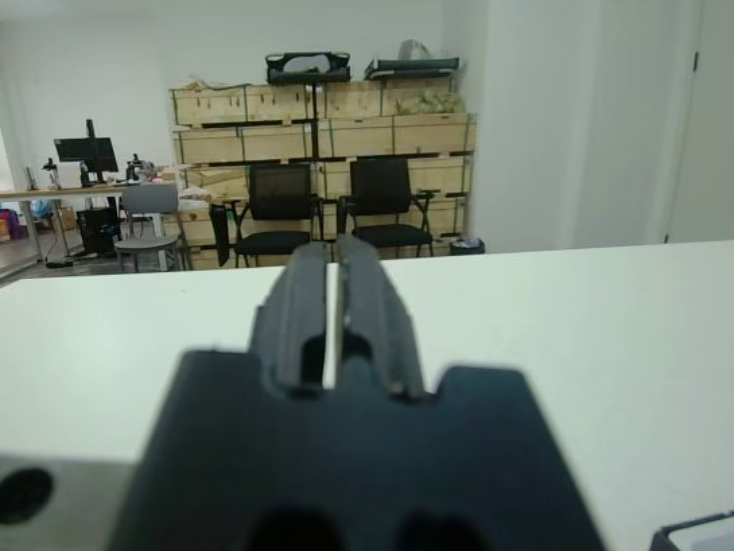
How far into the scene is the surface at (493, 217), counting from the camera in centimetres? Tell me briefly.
Somewhere near 301 centimeters.

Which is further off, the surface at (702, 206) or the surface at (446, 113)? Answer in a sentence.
The surface at (446, 113) lies farther out.

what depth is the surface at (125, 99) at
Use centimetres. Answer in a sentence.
It's roughly 355 centimeters from the lens.

